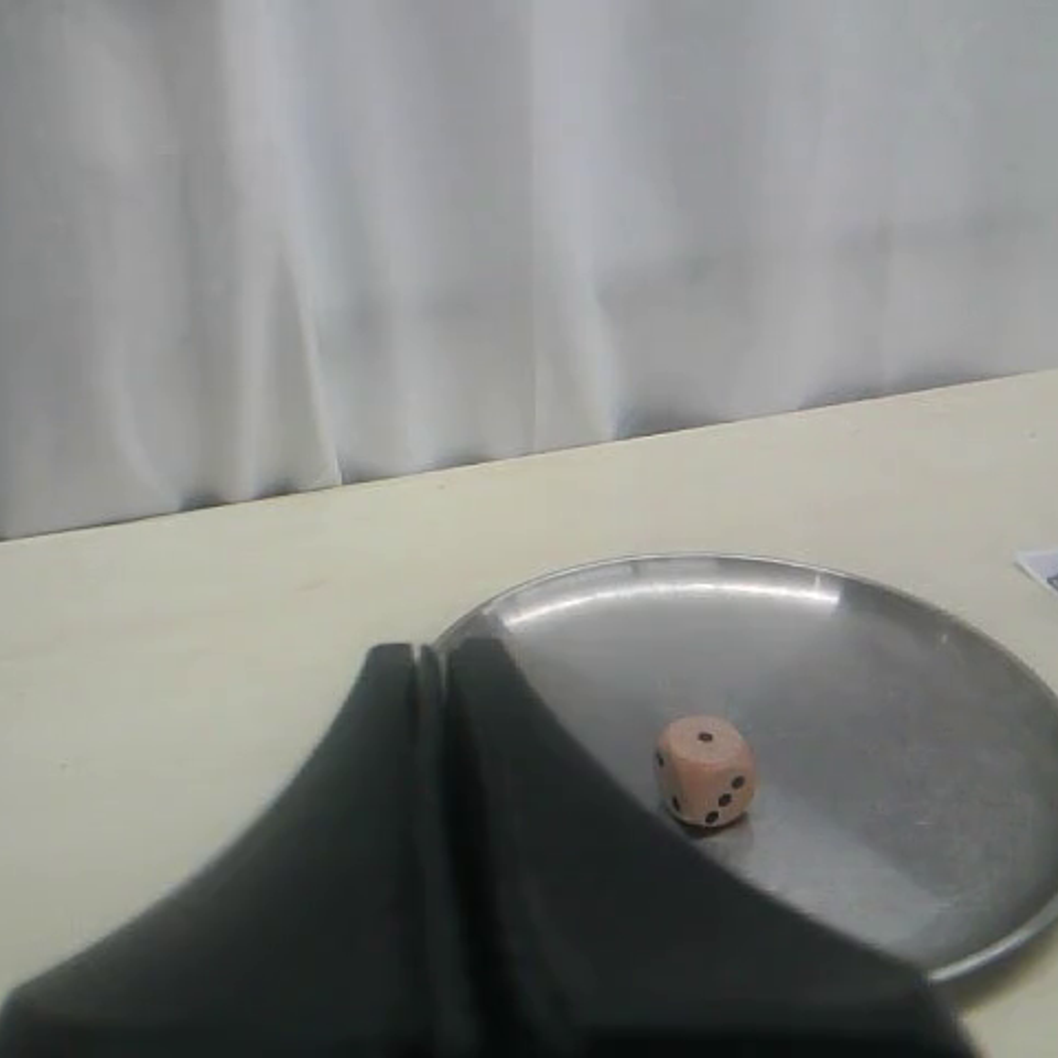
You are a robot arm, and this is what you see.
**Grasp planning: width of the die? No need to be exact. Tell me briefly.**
About 3cm across.

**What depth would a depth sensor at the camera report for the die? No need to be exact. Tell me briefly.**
Roughly 38cm from the viewpoint.

